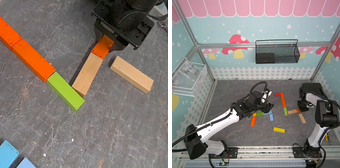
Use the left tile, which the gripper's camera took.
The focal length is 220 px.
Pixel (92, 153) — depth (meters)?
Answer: 0.370 meters
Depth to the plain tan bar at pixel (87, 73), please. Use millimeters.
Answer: 420 millimeters
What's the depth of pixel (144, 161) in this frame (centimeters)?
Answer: 39.8 centimeters
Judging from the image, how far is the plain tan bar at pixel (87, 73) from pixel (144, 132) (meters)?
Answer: 0.146 meters
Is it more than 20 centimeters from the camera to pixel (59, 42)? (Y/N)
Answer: Y
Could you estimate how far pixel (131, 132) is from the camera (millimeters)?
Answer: 413 millimeters
